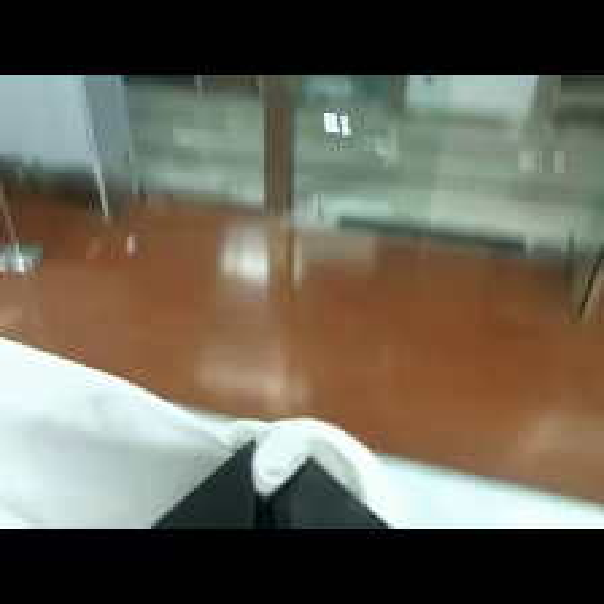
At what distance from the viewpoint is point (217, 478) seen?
159mm

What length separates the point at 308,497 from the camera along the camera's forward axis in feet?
0.489
